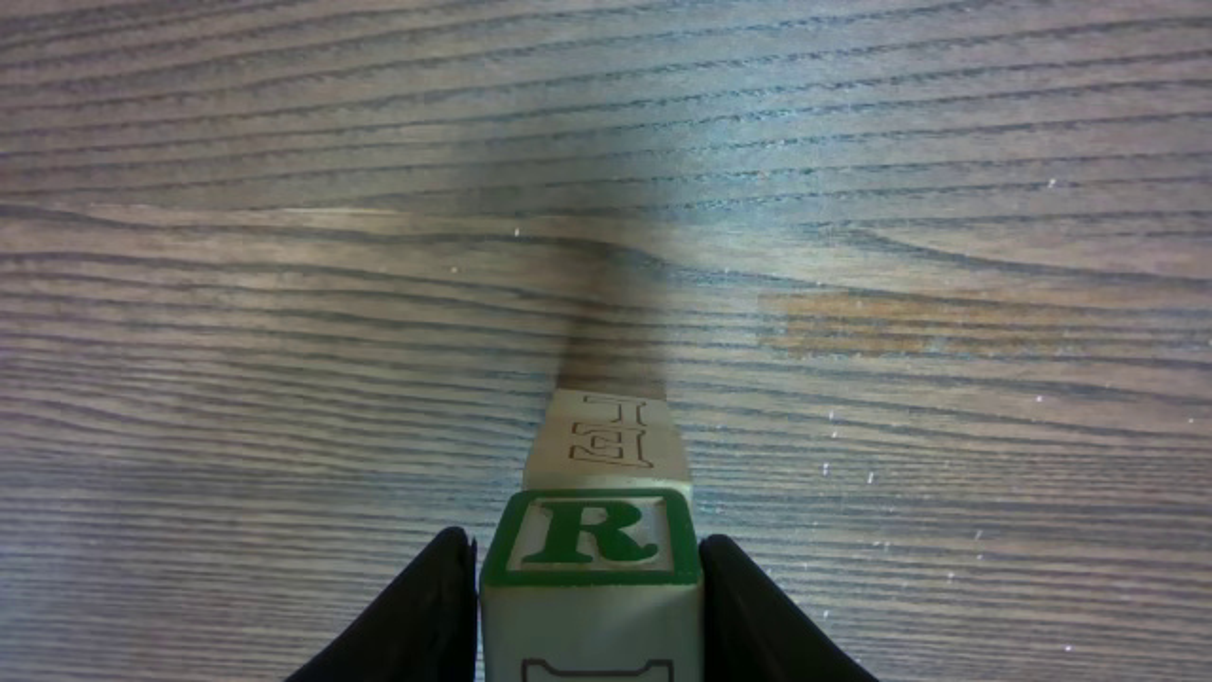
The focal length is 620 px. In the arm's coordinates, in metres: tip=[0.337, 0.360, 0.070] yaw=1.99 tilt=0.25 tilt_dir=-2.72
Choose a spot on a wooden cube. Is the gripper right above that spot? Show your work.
Wooden cube: pixel (591, 578)
Going straight down, the gripper lands at: (599, 564)
Error right in the image ~ -0.001 m
Error up in the image ~ 0.006 m, after correcting for the viewing angle (in raw pixels, the point is below the landing spot)
Image right, in the arm's axes = (cos(yaw), sin(yaw)) = (cos(1.99), sin(1.99)) = (-0.407, 0.913)
Image up, in the arm's axes = (-sin(yaw), cos(yaw)) = (-0.913, -0.407)
Move = error right * image right + error up * image up = -0.001 * (-0.407, 0.913) + 0.006 * (-0.913, -0.407) = (-0.005, -0.003) m
Target = tip + move = (0.337, 0.360) + (-0.005, -0.003) = (0.332, 0.357) m
Length of the move = sqrt((-0.005)**2 + (-0.003)**2) = 0.006 m
Lined up (within 0.02 m)? 0.006 < 0.02, so yes
